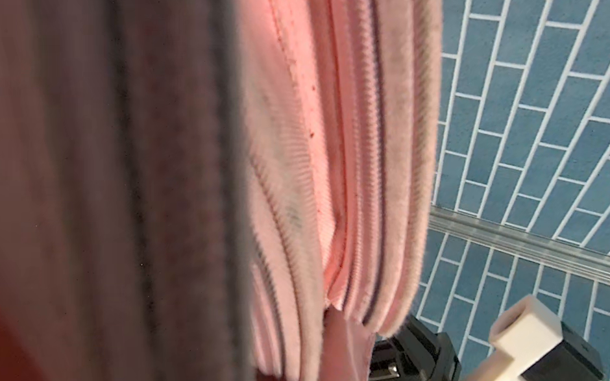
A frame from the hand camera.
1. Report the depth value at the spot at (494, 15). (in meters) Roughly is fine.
Roughly 0.60 m
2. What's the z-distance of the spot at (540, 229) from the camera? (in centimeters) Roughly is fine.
Roughly 88 cm
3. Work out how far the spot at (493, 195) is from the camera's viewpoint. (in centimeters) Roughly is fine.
Roughly 86 cm
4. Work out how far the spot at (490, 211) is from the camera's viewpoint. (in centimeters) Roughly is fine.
Roughly 90 cm
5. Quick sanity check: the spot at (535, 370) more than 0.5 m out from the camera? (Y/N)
N
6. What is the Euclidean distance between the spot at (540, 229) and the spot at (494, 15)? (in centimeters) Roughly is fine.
Roughly 44 cm
